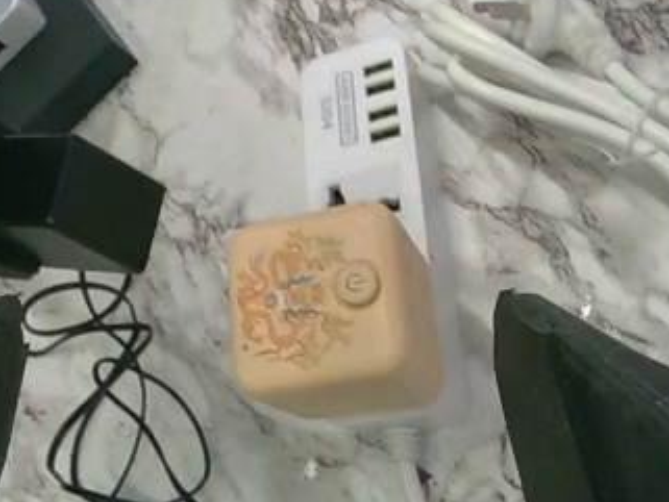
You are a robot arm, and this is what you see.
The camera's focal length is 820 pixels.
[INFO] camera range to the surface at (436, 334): 0.272 metres
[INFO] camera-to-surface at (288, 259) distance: 0.257 metres
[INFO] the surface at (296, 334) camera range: 0.248 metres
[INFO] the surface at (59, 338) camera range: 0.407 metres
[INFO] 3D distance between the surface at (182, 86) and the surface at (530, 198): 0.196 metres
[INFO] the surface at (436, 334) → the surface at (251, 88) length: 0.188 metres
